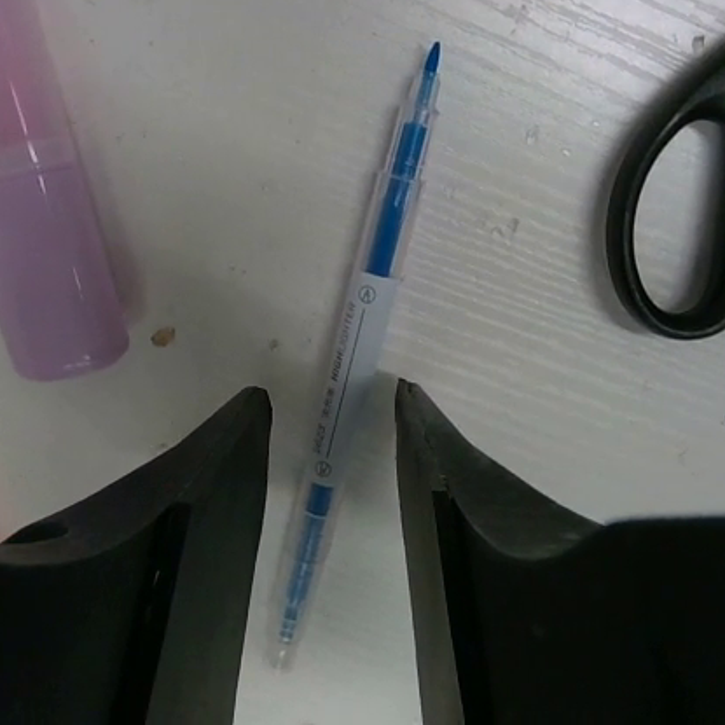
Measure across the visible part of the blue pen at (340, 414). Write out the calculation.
True size: about 15.0 cm
Endpoints: (278, 667), (430, 49)
Apparent size = sqrt((430 - 278)^2 + (667 - 49)^2) = 636 px
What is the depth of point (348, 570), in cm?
16.6
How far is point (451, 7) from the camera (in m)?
0.13
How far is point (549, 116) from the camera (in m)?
0.14
